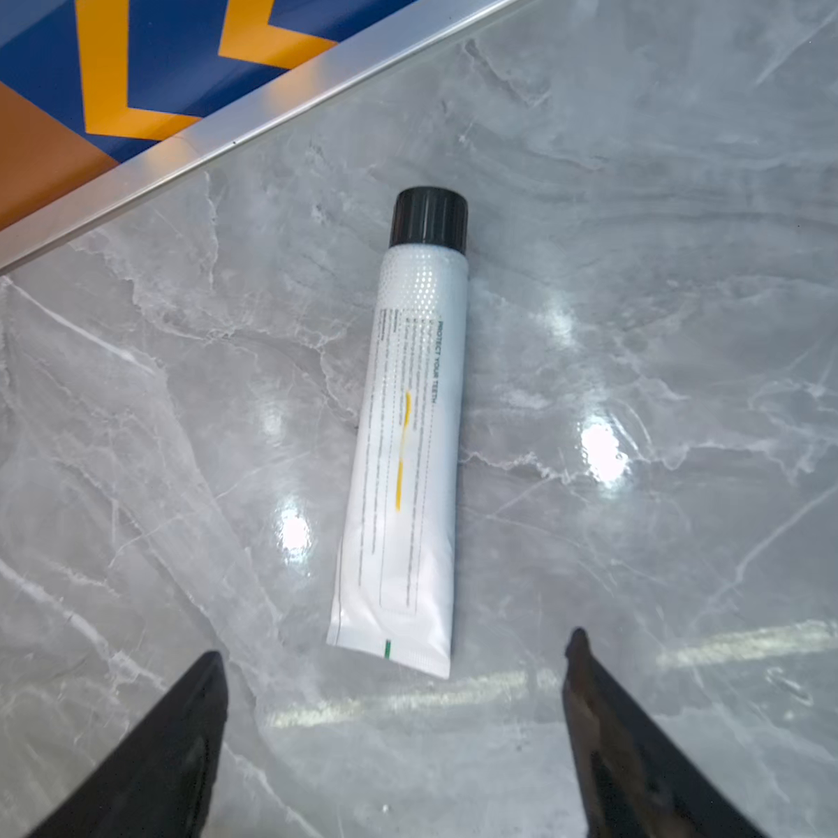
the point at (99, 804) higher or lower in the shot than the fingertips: lower
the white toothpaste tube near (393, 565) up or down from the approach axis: down
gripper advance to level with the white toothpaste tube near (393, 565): 0.07 metres
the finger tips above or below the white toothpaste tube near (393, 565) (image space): below
